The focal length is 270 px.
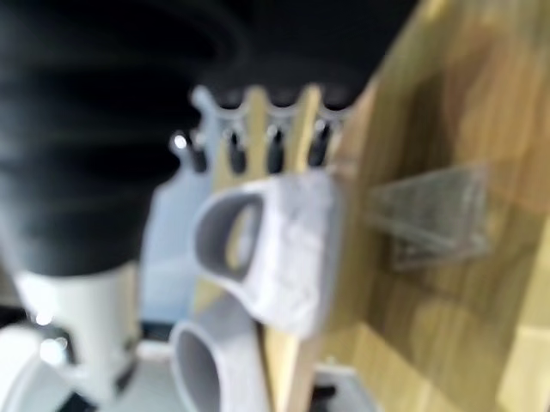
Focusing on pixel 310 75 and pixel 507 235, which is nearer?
pixel 310 75

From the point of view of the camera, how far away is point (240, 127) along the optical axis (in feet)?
0.377

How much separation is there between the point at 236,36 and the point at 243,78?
0.012 metres

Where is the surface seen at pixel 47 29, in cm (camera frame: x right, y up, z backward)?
(-3.5, 3.1, -4.3)

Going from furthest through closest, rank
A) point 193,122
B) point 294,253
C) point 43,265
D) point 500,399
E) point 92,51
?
point 500,399
point 294,253
point 43,265
point 193,122
point 92,51

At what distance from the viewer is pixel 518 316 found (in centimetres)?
20.9

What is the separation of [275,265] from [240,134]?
0.245 feet

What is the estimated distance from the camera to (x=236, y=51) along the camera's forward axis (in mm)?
64

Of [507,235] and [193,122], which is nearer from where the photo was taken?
[193,122]

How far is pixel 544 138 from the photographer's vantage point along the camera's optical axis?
0.195m

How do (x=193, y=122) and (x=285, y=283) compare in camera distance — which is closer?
(x=193, y=122)

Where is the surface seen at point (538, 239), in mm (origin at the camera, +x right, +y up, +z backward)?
(203, -15, -197)

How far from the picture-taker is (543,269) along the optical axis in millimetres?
194

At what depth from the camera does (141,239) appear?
0.373 feet

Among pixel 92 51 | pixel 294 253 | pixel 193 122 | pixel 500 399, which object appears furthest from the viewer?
pixel 500 399

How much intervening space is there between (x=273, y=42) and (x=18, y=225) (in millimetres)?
95

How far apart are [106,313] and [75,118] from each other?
100mm

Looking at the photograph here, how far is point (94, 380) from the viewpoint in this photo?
0.499 feet

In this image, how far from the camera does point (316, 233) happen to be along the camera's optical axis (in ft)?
0.488

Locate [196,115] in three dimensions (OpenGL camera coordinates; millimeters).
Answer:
(-17, 27, -71)

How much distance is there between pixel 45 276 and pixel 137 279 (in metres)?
0.035

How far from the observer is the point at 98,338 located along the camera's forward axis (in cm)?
13.2
